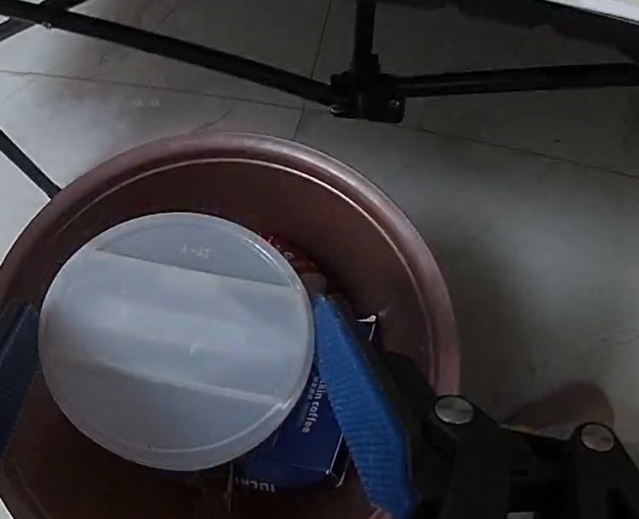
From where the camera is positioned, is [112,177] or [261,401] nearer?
[261,401]

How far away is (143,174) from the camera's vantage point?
0.962ft

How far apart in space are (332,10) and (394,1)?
67.2cm

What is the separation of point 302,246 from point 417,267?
116 mm

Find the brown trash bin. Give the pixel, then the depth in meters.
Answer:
(426, 315), 0.261 meters

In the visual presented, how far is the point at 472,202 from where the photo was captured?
0.631 m

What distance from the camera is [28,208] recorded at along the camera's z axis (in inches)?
26.25

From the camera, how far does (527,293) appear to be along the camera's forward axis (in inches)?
23.39

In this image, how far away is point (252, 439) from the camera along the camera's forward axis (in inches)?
4.57

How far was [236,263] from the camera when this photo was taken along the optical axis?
0.435ft

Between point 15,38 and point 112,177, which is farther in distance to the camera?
point 15,38

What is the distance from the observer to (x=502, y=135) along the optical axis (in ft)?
2.144

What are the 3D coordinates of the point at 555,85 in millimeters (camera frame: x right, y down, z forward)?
(146, -94, 281)

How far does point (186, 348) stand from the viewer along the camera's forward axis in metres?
0.121

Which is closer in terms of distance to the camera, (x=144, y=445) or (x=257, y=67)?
(x=144, y=445)

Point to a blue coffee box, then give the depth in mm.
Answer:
(306,434), 331 mm

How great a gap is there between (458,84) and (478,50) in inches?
17.75

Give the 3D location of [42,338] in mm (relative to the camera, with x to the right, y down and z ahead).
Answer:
(-66, 21, 115)

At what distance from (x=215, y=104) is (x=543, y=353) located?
538 mm
